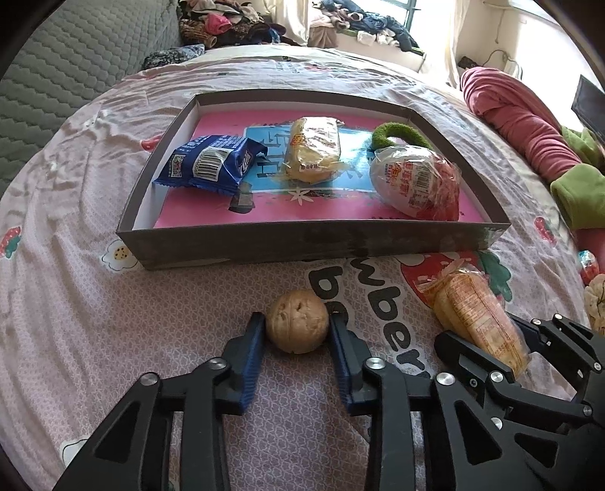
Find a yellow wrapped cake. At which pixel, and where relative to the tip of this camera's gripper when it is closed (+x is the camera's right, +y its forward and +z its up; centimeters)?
(314, 149), offset (1.1, 2.9, 11.5)

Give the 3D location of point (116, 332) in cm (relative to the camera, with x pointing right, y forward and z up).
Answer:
(-10.6, 9.9, -4.3)

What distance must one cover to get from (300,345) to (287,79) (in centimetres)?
42.4

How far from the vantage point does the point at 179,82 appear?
32.9 cm

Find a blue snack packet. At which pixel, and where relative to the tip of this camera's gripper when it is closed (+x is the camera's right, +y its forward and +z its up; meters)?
[212,166], offset (-0.059, 0.013, 0.098)

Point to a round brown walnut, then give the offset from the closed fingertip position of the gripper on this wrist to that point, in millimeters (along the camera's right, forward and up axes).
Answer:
(297,327), offset (-1, -25, 3)

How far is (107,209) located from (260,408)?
19.3 cm

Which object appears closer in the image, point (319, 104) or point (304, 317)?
point (304, 317)

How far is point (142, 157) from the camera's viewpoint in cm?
19.0

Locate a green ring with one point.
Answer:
[397,134]

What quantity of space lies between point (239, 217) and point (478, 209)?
228mm

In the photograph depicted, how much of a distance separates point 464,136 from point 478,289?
1.300ft

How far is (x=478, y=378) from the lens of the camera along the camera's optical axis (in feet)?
0.25

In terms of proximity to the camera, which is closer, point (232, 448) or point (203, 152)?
point (232, 448)

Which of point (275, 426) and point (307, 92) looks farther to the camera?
point (307, 92)

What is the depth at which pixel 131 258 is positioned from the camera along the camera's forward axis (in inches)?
5.12

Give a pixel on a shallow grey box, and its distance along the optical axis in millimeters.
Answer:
(303, 242), 130 millimeters

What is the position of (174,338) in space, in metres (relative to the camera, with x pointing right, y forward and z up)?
(-0.066, 0.107, -0.043)

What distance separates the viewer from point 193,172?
0.476 ft

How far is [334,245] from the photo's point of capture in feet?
0.45

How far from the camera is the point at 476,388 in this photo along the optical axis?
0.08 m

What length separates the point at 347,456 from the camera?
0.257 feet

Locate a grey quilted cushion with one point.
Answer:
[76,57]
